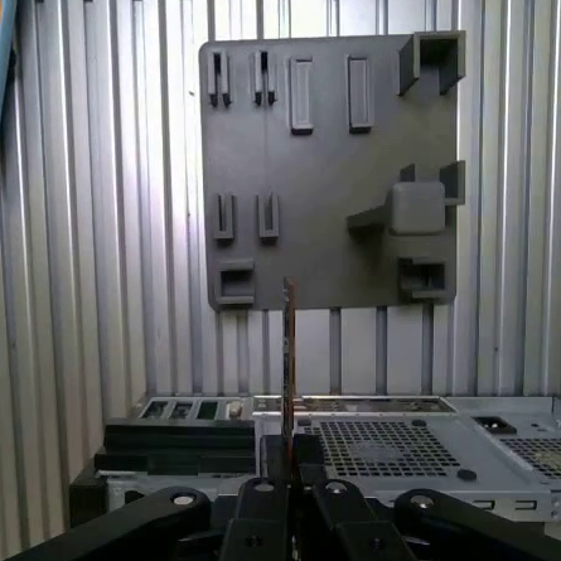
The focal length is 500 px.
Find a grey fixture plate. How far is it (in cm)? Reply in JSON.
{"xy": [333, 173], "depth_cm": 40.4}
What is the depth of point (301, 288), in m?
0.415
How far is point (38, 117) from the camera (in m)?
0.410
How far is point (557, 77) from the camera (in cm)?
40.2
